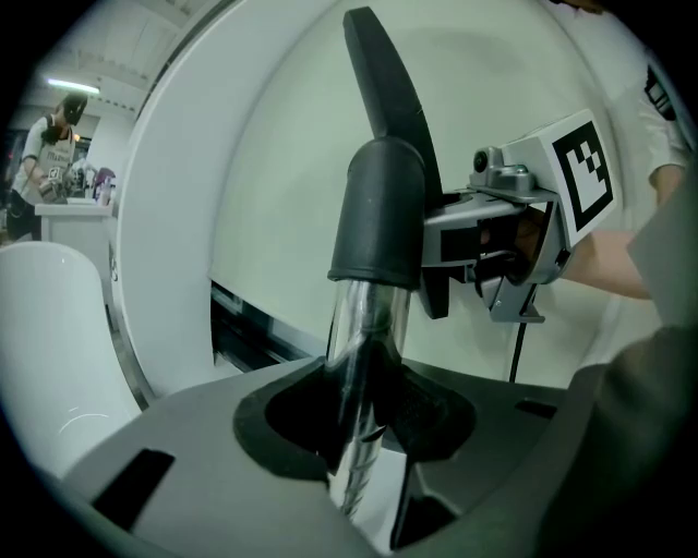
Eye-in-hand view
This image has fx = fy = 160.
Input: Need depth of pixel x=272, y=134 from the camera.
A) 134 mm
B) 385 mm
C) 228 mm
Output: C
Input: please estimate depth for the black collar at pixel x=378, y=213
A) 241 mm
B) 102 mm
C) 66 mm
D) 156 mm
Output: C
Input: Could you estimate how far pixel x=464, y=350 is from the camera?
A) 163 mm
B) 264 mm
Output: A
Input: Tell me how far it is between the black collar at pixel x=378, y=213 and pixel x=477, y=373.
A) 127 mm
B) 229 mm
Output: B
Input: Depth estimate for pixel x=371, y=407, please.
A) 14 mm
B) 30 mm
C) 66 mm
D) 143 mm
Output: C
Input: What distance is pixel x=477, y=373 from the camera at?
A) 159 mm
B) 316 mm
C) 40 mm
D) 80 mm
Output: A
